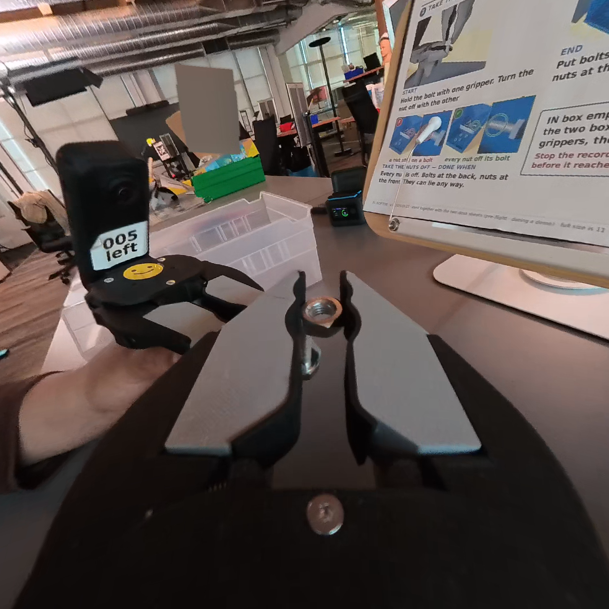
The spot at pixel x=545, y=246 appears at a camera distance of 175 mm.
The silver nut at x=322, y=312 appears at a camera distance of 119 mm.
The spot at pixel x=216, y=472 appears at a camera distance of 62 mm.
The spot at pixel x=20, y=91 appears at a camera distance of 1332 mm.
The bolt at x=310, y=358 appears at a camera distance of 173 mm.
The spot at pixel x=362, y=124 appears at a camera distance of 2597 mm.
